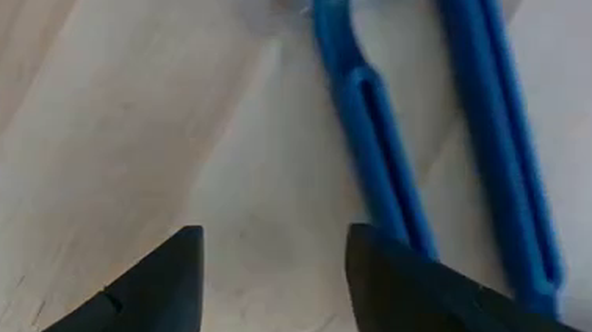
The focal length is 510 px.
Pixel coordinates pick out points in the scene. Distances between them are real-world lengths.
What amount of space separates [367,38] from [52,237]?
3.28 inches

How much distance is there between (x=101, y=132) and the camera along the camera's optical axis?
11.0cm

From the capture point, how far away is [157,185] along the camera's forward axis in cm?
11.2

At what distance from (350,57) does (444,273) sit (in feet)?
0.17

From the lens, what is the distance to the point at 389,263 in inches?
3.46

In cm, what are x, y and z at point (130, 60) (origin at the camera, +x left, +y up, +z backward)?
(3.7, 2.3, -11.0)

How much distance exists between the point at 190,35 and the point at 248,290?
0.06 metres

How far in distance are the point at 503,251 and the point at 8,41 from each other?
120mm

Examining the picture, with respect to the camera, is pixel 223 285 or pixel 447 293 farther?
pixel 223 285

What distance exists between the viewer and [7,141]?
108 millimetres

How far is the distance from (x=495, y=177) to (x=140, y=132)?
79 millimetres

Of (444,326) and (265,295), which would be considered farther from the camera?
(265,295)

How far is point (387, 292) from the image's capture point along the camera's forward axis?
8.8 centimetres

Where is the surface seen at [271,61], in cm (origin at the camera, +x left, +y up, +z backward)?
(0.6, 2.3, -11.4)

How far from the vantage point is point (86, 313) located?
65mm

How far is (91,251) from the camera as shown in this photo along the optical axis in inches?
4.36

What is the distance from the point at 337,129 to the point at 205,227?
0.121 feet

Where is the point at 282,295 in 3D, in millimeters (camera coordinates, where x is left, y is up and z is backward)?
(3, -29, -116)

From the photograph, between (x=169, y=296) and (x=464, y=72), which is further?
(x=464, y=72)

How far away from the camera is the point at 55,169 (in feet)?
0.36

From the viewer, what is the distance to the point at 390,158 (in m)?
0.11
